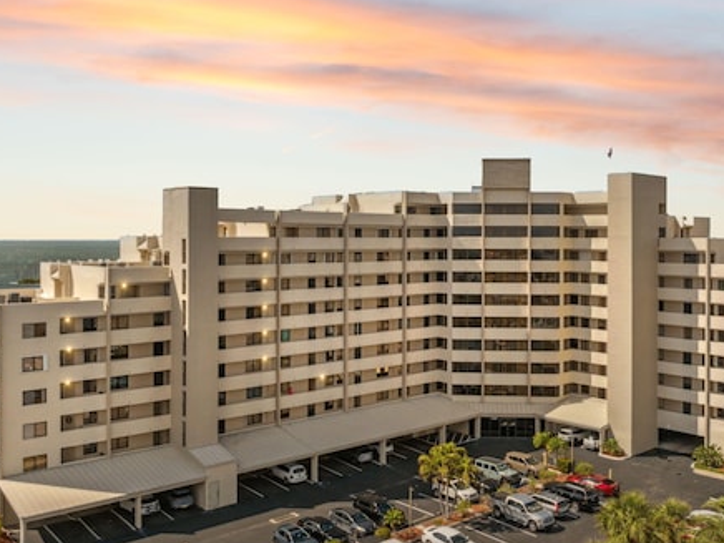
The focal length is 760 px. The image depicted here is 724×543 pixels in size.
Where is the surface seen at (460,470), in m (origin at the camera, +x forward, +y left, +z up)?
(63.77, -8.31, -16.63)

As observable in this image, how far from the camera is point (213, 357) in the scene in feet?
239

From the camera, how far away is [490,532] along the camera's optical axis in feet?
202

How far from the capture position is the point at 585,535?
199 feet

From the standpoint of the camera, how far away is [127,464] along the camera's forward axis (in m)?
67.4

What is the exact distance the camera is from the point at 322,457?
265ft

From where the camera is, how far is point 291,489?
72.3m

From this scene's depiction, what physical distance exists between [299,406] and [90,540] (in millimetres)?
25301

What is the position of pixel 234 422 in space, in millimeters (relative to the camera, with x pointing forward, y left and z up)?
(76860, 12455, -14890)

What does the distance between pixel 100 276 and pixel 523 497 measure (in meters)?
41.8

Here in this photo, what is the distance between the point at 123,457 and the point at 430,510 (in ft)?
89.1

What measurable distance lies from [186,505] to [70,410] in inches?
500

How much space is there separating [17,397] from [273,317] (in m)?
24.6

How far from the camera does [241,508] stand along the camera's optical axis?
222ft

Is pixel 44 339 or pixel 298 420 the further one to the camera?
pixel 298 420

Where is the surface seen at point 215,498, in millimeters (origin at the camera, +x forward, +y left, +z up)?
(67801, 12634, -19670)

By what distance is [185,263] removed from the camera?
71.7 meters

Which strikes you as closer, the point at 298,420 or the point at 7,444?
the point at 7,444

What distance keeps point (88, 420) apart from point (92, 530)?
9.33m

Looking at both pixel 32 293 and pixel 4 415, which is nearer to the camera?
pixel 4 415

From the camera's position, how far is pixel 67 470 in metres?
65.3
